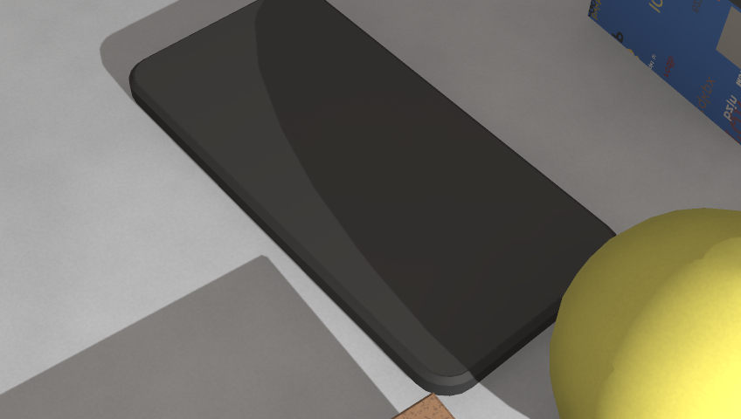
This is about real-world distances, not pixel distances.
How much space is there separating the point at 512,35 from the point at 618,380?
0.162 m

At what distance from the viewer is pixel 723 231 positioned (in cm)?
20.8

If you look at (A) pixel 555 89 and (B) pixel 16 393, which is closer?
(B) pixel 16 393

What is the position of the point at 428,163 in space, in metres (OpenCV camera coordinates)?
(0.016, -0.013, 0.293)

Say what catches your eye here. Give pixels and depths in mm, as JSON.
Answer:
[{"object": "phone", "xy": [374, 185], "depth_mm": 287}]

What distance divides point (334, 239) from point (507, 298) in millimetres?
47

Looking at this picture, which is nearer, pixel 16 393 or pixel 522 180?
pixel 16 393

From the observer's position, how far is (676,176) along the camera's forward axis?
0.302 meters

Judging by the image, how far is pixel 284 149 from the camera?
0.295 m

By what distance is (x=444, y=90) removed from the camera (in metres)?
0.322

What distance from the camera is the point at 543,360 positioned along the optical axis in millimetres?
263

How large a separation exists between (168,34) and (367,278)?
4.68 inches

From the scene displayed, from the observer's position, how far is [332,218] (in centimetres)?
28.0

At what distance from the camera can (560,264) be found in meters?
0.271

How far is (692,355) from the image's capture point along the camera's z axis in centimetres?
19.4

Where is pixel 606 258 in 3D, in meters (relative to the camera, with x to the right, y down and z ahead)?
(0.049, 0.010, 0.218)

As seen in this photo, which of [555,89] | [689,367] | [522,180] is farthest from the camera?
[555,89]
